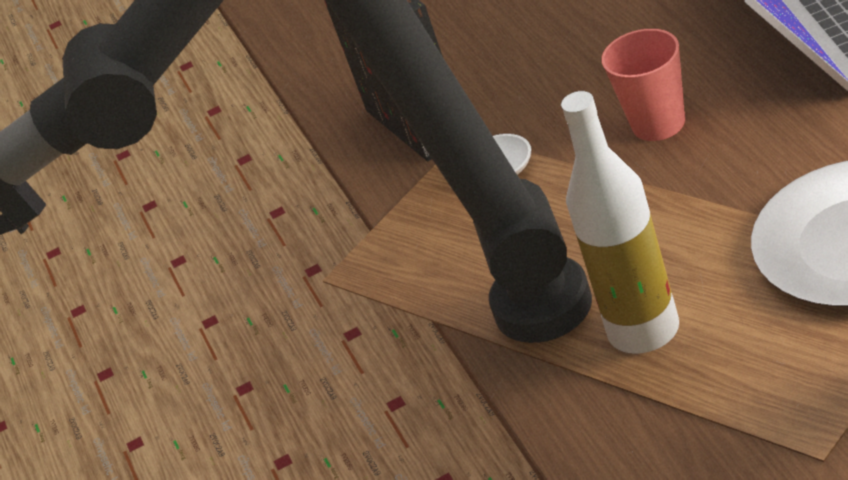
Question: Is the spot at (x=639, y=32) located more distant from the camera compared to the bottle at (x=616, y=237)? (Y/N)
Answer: Y.

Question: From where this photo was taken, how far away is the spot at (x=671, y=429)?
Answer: 1.86 meters.

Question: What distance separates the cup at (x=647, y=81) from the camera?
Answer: 2.13 meters.

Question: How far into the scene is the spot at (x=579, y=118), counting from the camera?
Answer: 1.78 meters.

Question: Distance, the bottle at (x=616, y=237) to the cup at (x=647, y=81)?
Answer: 0.34 meters.

